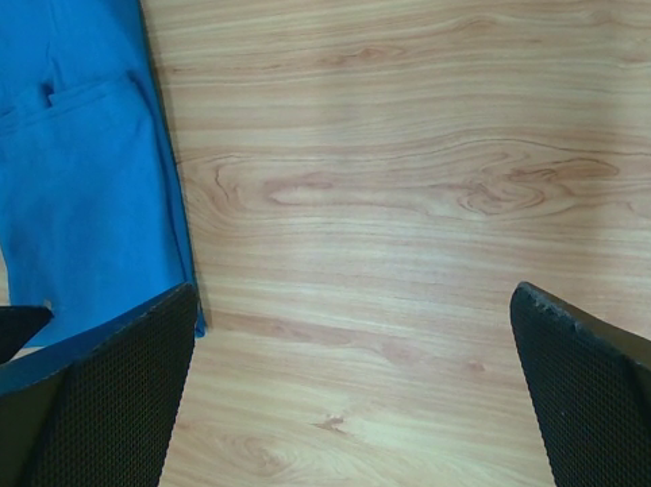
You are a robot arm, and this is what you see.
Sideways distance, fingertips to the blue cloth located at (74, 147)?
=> 20.7 centimetres to the left
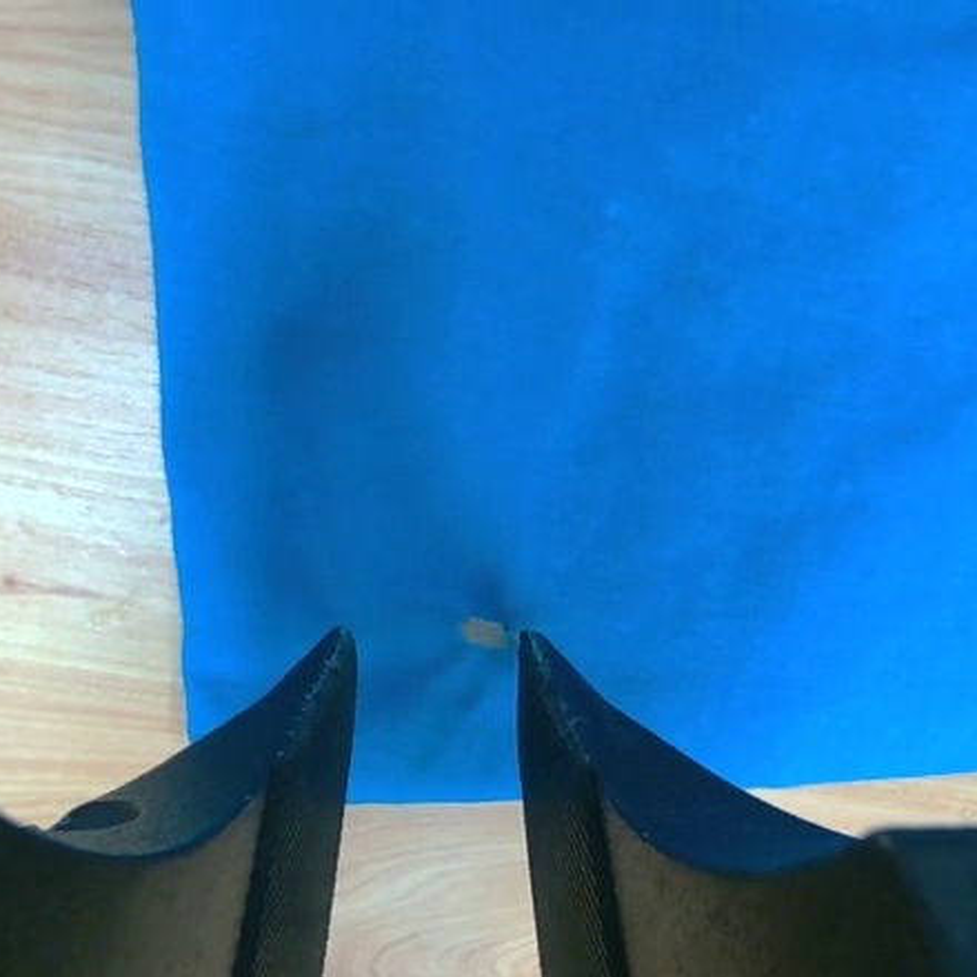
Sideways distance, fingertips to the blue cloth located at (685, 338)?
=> 4.0 centimetres to the right
